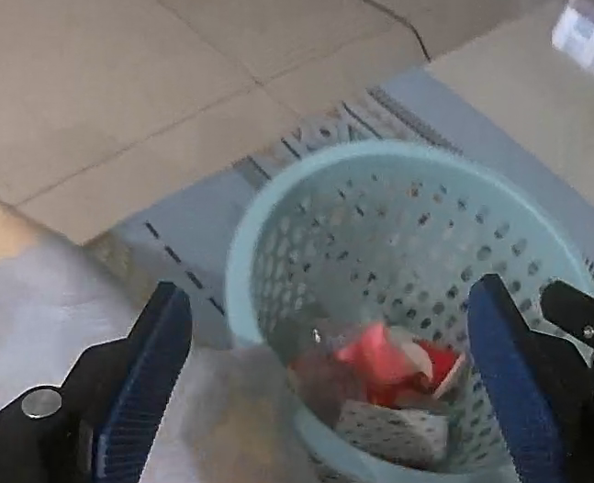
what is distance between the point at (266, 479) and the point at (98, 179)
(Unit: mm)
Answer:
around 1052mm
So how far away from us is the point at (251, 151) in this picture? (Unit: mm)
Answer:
around 1276mm
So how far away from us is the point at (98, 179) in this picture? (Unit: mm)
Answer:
around 1142mm
